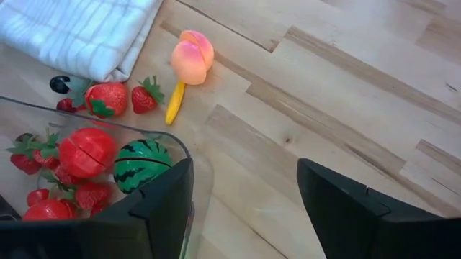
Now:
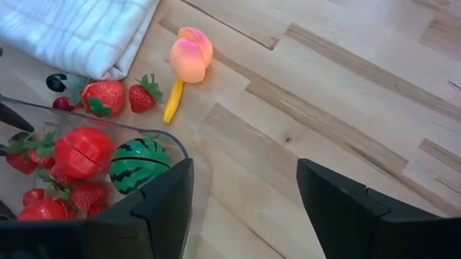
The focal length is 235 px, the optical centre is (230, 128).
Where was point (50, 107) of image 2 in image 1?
[54, 109]
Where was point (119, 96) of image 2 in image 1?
[121, 98]
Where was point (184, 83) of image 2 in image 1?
[185, 85]
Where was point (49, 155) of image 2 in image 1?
[53, 156]
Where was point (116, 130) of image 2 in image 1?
[119, 131]
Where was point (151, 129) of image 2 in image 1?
[153, 130]
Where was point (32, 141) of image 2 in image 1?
[36, 142]
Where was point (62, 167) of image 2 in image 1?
[66, 168]
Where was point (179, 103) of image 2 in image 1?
[181, 104]
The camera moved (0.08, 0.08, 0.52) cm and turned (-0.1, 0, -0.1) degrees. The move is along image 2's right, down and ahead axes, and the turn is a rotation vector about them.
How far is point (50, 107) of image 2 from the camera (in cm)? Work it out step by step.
Same point in image 1: (54, 109)
Lens distortion: small
Without the rotation = (54, 109) rotated by (0.1, 0, 0.1) degrees = (54, 108)
Disparity in x = 54 - 50 = 4 px, too small to triangulate
Estimated depth ~ 32.5 cm
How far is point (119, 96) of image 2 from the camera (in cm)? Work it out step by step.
Same point in image 1: (121, 98)
Lens distortion: small
Without the rotation = (121, 98) rotated by (0.1, 0, 0.1) degrees = (121, 97)
Disparity in x = 121 - 119 = 2 px, too small to triangulate
Estimated depth ~ 28.4 cm
